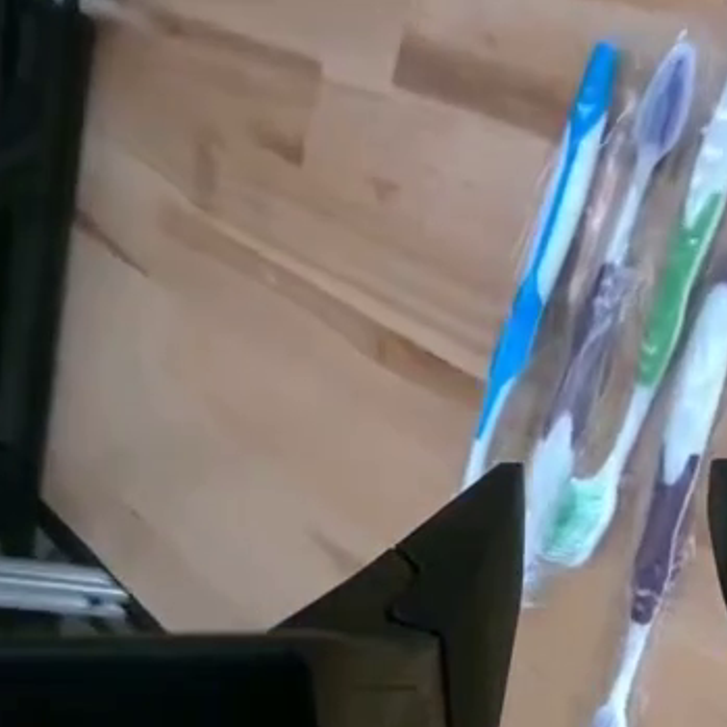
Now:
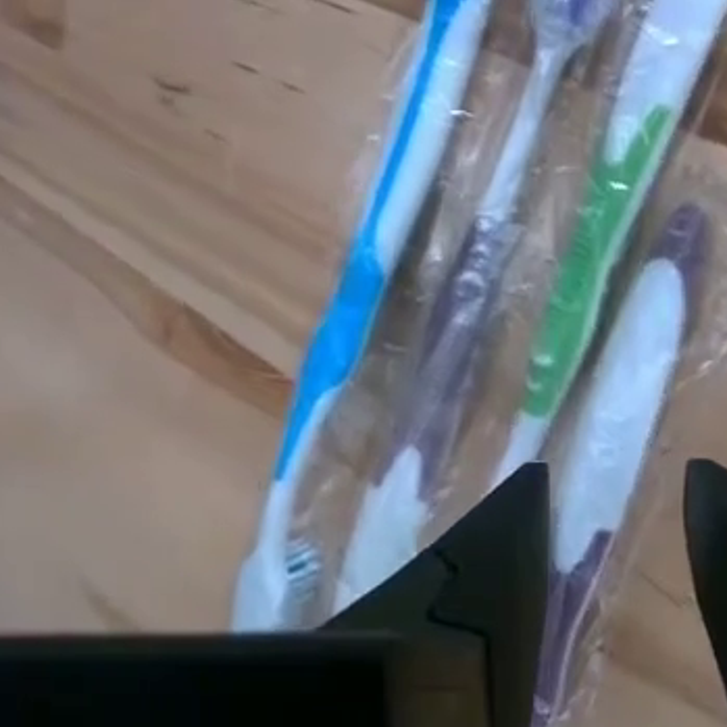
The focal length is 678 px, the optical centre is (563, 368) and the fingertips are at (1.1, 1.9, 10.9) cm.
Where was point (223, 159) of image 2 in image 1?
[422, 233]
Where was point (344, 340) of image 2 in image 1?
[517, 346]
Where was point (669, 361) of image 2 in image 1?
out of view
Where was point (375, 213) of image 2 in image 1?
[536, 263]
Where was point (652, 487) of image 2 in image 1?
[723, 427]
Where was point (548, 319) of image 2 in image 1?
[652, 324]
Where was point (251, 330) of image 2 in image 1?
[447, 347]
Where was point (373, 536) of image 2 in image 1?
[541, 472]
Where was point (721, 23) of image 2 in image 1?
out of view
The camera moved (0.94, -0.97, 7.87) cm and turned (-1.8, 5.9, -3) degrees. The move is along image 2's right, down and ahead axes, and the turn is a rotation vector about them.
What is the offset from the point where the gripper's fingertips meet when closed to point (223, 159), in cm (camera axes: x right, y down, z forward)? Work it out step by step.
In image 1: (422, 233)
Lens distortion: small
With the camera's turn undone = (422, 233) rotated by (1.8, -5.9, 3) degrees = (354, 197)
Disparity in x = 354 - 223 = 131 px
Pixels from centre = 354 - 563 = -209 px
Depth = (focal length * move right - pixels from centre * move ahead) / disparity = (678 * 0.94 - (-209) * 7.87) / 131 = (637.32 - (-1644.83)) / 131 = 2282.15 / 131 = 17.4 cm
Right of the camera = (x - centre x) * depth / focal length = (223 - 563) * 17.4 / 678 = -8.7 cm
Down from the camera = (y - centre y) * depth / focal length = (159 - 368) * 17.4 / 678 = -5.4 cm
Offset = (right, down, depth) - fingertips = (-8.7, -5.4, 17.4) - (1.1, 1.9, 10.9) = (-9.8, -7.3, 6.5) cm
If I closed now, would that point be between the fingertips? no
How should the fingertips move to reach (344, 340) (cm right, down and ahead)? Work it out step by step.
In image 1: (517, 346)
Lens distortion: small
With the camera's turn undone = (517, 346) rotated by (1.8, -5.9, 3) degrees = (448, 320)
Disparity in x = 448 - 344 = 104 px
Pixels from centre = 448 - 563 = -115 px
Depth = (focal length * move right - pixels from centre * move ahead) / disparity = (678 * 0.94 - (-115) * 7.87) / 104 = (637.32 - (-905.05)) / 104 = 1542.37 / 104 = 14.8 cm
Right of the camera = (x - centre x) * depth / focal length = (344 - 563) * 14.8 / 678 = -4.8 cm
Down from the camera = (y - centre y) * depth / focal length = (340 - 368) * 14.8 / 678 = -0.6 cm
Offset = (right, down, depth) - fingertips = (-4.8, -0.6, 14.8) - (1.1, 1.9, 10.9) = (-5.9, -2.5, 3.9) cm
If I closed now, would that point be between the fingertips? no
